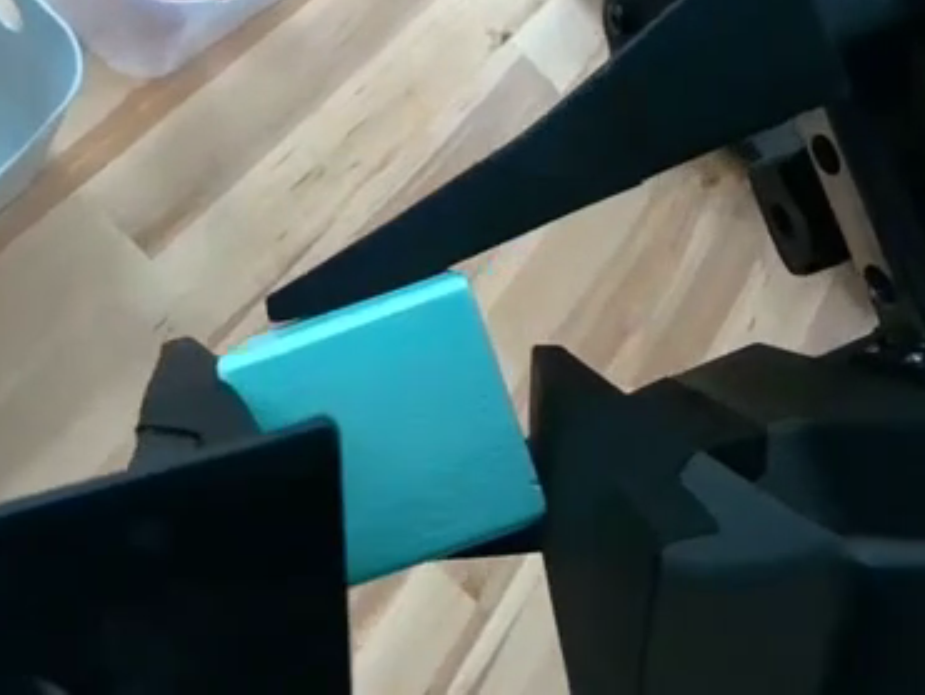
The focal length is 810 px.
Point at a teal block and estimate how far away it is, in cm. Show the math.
Position in the image: (371, 396)
Endpoints: (338, 312), (424, 560)
Span in pixels = sqrt((424 - 338)^2 + (560 - 312)^2) = 262 px
Actual span: about 3.1 cm
Distance from the camera = focal length * actual span / span in pixels = 810 * 3.1 / 262 = 9.6 cm
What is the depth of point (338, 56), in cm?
41.7
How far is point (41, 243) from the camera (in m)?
0.331
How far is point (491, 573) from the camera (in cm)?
37.1
